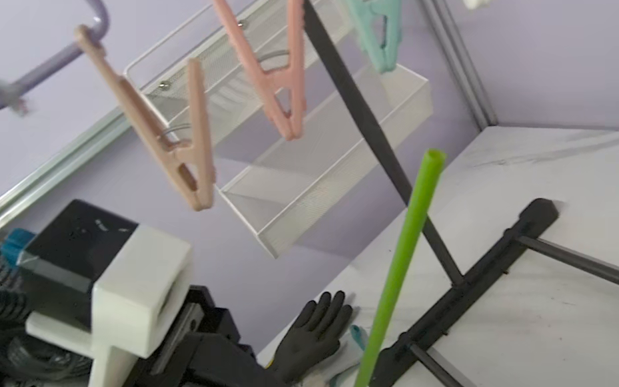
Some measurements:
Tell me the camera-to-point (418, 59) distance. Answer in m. 0.817 meters
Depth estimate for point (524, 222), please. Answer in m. 0.545 meters
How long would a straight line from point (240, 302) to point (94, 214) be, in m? 0.628 meters
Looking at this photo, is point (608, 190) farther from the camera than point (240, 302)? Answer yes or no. no
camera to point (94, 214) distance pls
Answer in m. 0.162 meters
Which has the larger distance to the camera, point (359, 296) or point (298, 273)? point (298, 273)
